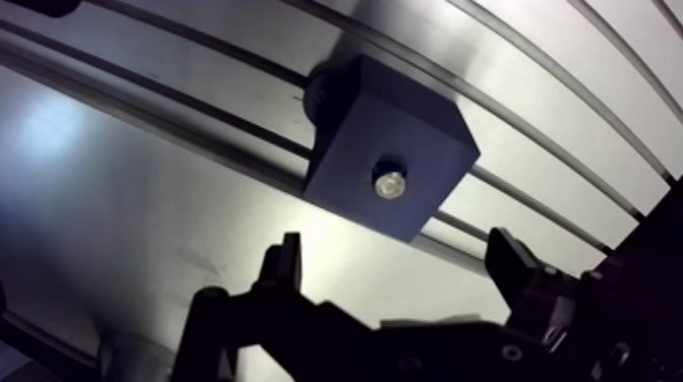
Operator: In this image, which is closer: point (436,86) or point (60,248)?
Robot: point (436,86)
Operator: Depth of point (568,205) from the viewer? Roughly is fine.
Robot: 294 mm
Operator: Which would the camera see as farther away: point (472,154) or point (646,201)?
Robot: point (646,201)
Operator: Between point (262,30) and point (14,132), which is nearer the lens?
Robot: point (262,30)
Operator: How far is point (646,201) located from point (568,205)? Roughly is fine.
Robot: 97 mm
